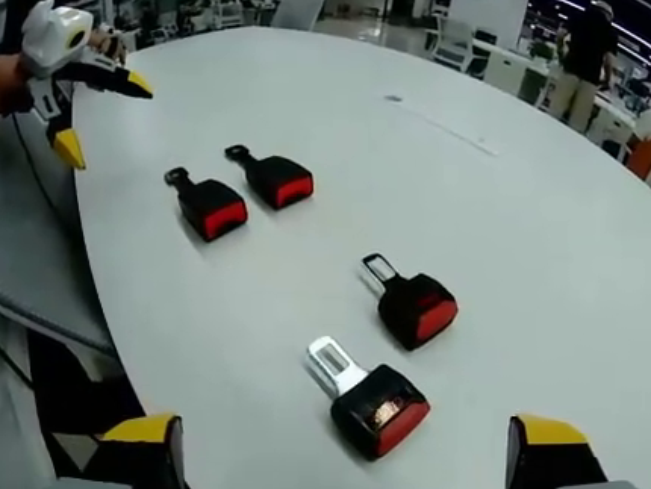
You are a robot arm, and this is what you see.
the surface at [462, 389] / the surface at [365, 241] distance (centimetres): 17.2
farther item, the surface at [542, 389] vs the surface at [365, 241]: surface at [365, 241]
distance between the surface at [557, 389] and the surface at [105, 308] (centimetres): 41.8
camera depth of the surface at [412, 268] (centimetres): 30.3
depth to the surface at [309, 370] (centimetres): 21.8
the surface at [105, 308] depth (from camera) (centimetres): 23.7
